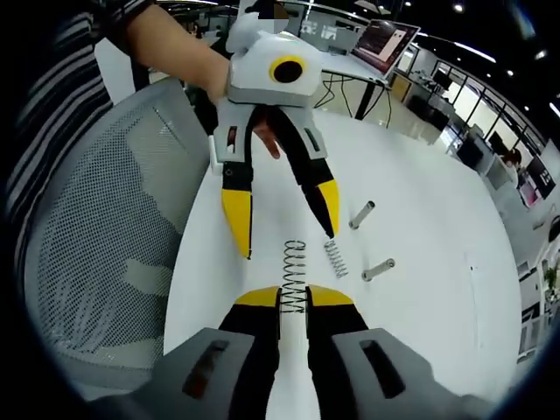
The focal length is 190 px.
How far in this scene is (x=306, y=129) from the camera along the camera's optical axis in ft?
0.515

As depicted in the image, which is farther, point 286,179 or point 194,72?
point 286,179

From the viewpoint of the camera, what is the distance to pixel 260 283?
8.08 inches

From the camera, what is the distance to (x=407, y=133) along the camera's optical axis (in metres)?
2.490

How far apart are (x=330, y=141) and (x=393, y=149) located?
0.214 m

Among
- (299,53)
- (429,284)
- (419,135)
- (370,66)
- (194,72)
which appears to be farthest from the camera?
(419,135)

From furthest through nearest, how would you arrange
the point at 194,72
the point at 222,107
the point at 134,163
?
the point at 134,163 > the point at 194,72 > the point at 222,107

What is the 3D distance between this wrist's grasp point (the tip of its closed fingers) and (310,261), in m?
0.110

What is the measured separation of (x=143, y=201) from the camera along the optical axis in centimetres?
19.2

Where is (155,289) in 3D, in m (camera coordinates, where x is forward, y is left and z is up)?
(0.190, 0.182, -0.113)

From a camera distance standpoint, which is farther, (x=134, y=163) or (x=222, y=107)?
(x=134, y=163)

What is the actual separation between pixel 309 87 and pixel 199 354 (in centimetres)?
17.9

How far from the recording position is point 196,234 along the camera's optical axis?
227 mm

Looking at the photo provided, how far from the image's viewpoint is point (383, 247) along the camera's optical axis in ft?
0.855

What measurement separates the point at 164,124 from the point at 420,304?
1.596 feet

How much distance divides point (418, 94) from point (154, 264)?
213.11 inches

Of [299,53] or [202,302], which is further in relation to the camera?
[202,302]

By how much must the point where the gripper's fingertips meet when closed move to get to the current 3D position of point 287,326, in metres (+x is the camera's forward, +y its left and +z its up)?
(0.053, 0.004, -0.073)

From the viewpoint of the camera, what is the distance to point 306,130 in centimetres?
15.8

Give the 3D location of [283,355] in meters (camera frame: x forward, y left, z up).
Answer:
(0.157, 0.005, -0.164)

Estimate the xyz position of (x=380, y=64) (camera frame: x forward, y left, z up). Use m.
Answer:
(0.409, -0.301, 0.464)

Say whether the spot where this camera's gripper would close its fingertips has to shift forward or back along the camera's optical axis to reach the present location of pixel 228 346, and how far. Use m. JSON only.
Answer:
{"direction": "back", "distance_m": 0.078}

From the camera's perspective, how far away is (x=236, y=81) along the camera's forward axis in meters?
0.113

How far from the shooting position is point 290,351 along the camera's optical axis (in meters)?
0.161

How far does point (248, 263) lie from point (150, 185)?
0.172 metres

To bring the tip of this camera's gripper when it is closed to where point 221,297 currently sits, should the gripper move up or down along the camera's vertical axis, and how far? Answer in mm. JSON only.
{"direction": "down", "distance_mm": 43}

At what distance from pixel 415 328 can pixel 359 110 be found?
2.745ft
